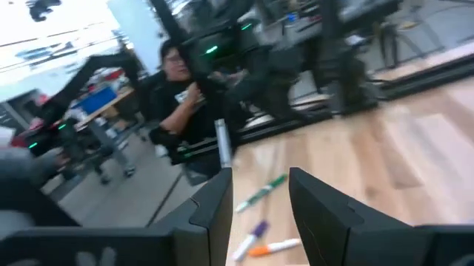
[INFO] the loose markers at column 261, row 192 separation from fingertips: 42.6 centimetres
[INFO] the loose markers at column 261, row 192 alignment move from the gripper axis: 3.9 centimetres to the right, then 24.5 centimetres down
